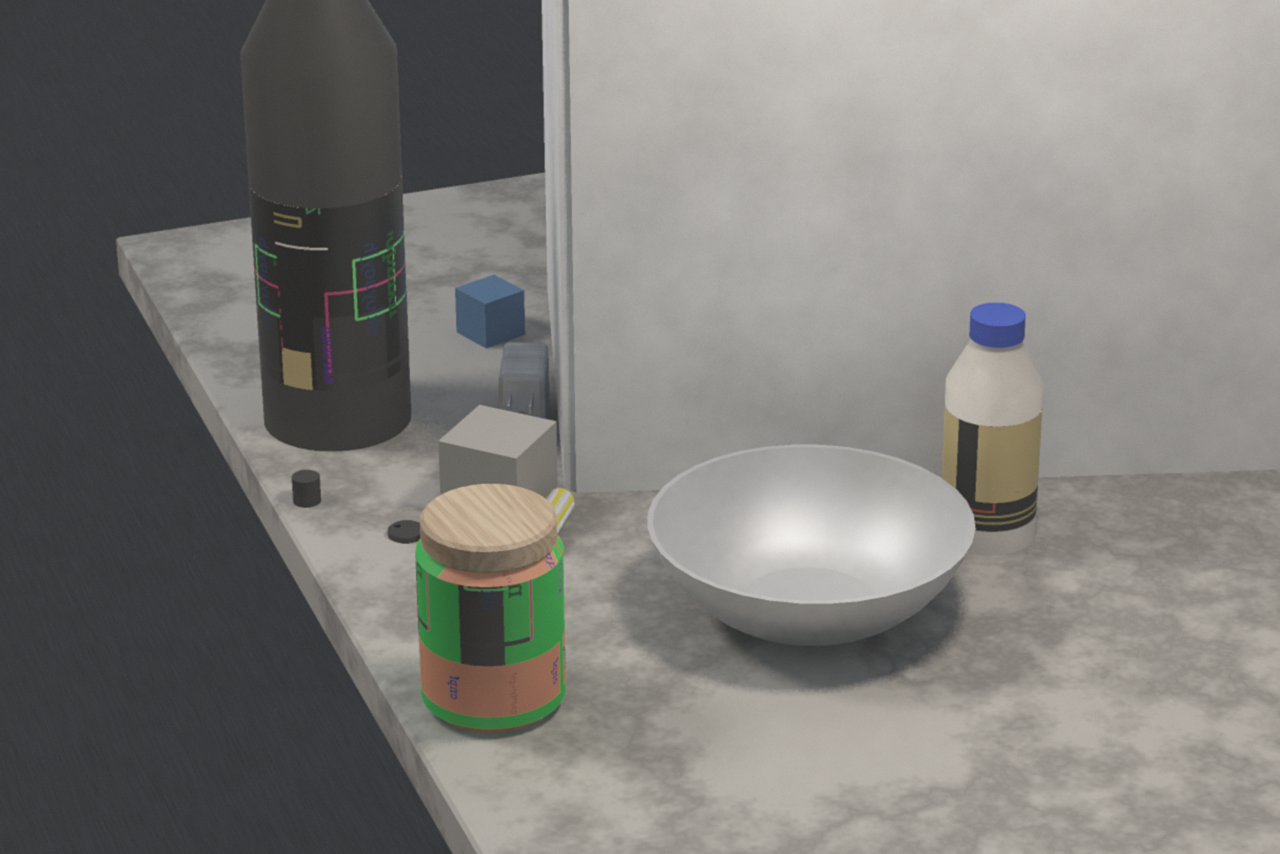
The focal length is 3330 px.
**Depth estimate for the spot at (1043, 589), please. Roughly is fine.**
Its depth is about 1.8 m.

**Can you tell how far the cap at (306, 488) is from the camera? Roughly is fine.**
Somewhere near 1.9 m.

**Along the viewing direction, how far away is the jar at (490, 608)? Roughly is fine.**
About 1.6 m.

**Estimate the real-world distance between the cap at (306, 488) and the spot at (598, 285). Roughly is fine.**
Around 0.2 m.

